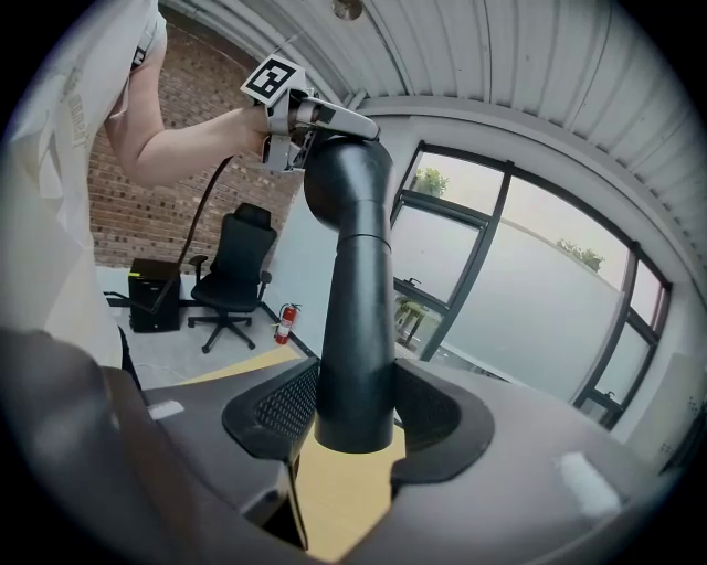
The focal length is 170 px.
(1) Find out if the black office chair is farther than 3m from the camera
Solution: no
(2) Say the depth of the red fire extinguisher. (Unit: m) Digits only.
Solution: 1.59
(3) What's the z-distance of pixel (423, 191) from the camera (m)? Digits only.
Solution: 1.47
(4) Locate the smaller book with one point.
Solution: no smaller book in this image
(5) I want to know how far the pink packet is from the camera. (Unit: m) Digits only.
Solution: not in view
